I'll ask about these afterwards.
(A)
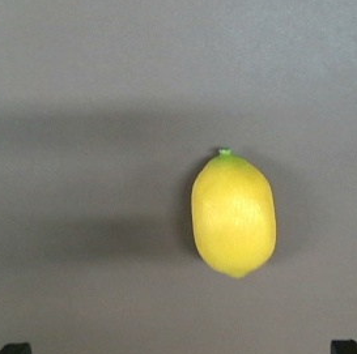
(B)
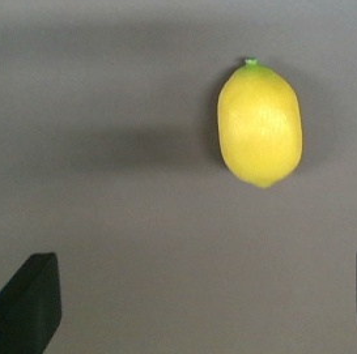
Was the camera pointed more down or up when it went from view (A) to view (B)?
down
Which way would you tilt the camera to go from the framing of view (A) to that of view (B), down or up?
down
